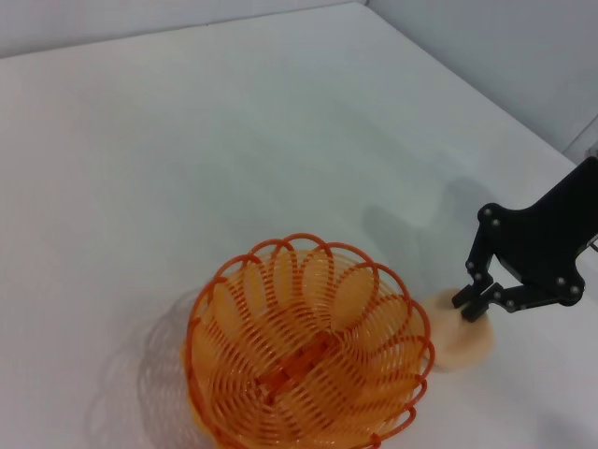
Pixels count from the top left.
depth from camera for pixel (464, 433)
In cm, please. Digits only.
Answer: 40.2
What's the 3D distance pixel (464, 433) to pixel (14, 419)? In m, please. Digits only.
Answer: 0.288
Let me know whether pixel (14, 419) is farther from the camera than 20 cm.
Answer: Yes
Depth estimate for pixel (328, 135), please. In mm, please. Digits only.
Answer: 598
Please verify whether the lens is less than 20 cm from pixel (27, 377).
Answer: No
